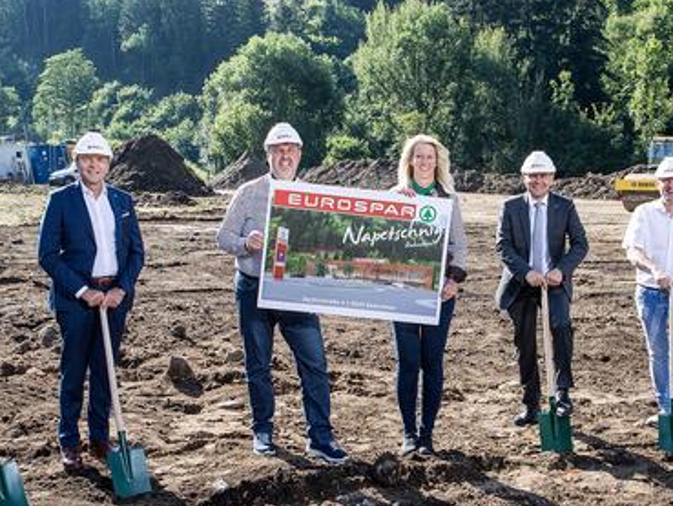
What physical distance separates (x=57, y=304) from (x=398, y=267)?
2204 millimetres

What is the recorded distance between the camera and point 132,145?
46.5 m

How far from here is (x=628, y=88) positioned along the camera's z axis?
219 ft

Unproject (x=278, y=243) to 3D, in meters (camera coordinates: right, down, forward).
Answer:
(-0.38, -0.06, 7.40)

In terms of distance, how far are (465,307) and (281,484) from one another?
9.00m

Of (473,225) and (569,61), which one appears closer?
(473,225)

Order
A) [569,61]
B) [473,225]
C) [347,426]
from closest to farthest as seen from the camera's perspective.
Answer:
[347,426] → [473,225] → [569,61]

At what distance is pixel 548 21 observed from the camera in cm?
7146

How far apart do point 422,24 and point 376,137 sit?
26.8 ft

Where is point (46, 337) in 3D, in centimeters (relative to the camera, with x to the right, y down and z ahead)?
(-317, 92, 1254)

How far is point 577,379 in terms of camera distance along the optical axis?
1070 cm

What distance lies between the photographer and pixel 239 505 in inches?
269

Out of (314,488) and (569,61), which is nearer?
(314,488)

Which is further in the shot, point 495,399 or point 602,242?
point 602,242

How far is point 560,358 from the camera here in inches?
329

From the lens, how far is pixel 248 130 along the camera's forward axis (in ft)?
245

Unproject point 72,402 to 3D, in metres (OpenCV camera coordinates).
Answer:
(-1.68, 0.95, 7.27)

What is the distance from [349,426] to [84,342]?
98.0 inches

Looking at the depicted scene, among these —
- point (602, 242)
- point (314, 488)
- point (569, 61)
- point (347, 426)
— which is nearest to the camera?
point (314, 488)

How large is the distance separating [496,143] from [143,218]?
36272 mm

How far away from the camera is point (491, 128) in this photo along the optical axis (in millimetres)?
64756

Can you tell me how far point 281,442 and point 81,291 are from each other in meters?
2.06

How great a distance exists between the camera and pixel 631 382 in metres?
10.5
